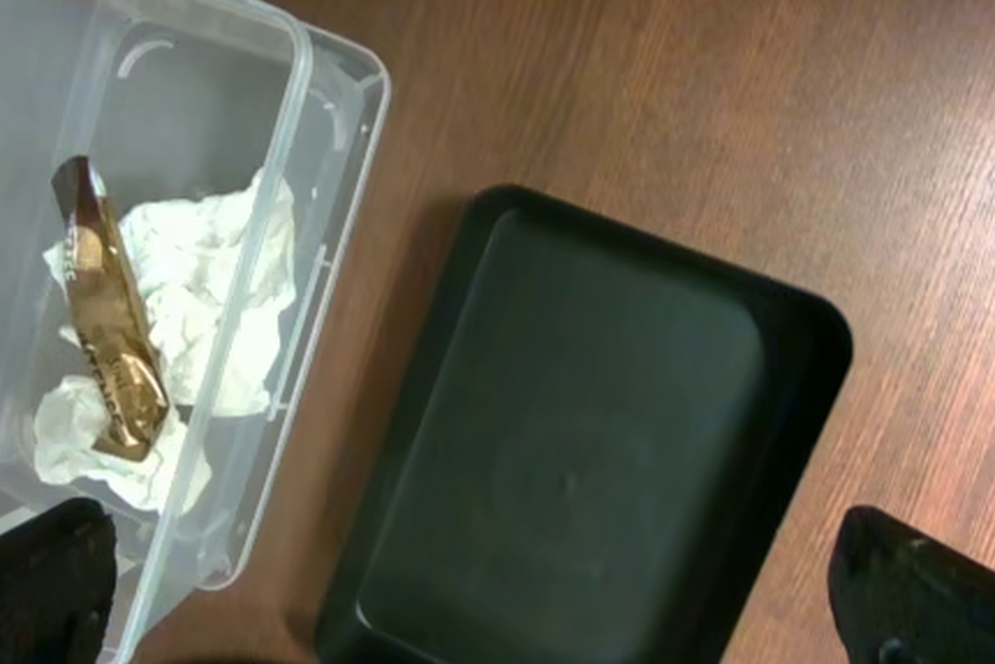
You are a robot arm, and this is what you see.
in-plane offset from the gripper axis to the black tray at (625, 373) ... right: 7.9 cm, down: 13.7 cm
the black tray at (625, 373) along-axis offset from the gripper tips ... 25.5 cm
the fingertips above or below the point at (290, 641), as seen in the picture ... above
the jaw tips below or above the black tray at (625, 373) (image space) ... below
